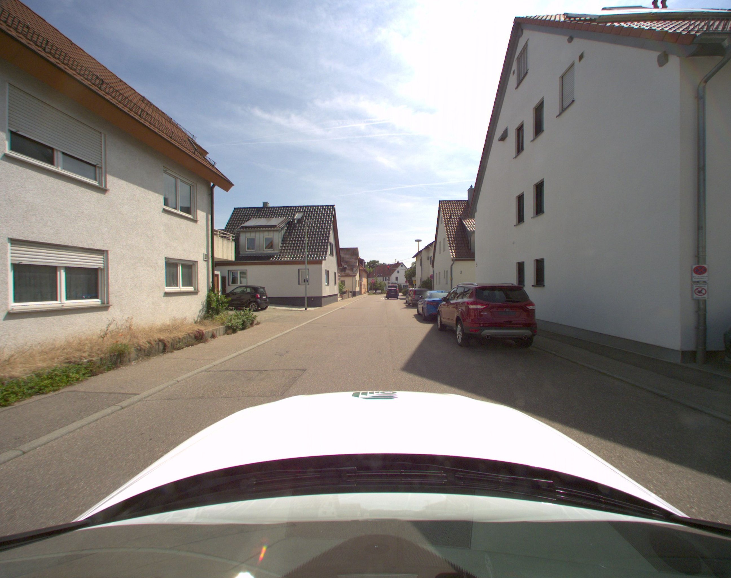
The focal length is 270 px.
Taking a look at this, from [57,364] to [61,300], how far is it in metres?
1.93

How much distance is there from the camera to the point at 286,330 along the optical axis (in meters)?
10.4

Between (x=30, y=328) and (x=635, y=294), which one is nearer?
(x=30, y=328)

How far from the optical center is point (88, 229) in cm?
604

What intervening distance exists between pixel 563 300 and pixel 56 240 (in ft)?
42.0

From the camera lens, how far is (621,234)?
6476mm

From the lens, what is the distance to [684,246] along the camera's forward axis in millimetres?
5261

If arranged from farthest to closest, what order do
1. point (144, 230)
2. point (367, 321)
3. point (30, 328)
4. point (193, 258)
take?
point (367, 321), point (193, 258), point (144, 230), point (30, 328)

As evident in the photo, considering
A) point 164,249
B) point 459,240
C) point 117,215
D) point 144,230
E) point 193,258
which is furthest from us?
point 459,240

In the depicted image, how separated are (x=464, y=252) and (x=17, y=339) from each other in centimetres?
2212

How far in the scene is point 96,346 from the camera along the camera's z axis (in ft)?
17.5

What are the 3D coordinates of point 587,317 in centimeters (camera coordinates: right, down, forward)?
(602, 83, 760)

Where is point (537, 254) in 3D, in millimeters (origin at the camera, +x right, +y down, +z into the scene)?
(6092, -1166, 9953)

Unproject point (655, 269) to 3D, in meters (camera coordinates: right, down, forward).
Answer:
(5.91, -0.35, 5.67)

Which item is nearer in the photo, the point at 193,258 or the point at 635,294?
the point at 635,294

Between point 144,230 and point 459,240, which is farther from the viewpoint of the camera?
point 459,240

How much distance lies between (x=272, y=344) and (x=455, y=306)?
5.38m

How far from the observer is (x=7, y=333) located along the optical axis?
15.6 feet

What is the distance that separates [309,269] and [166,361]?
1749cm

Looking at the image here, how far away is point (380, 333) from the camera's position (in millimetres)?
9293

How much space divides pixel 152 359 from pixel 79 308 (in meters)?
1.84

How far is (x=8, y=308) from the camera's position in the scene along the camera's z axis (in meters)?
4.75

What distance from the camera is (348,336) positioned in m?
8.92
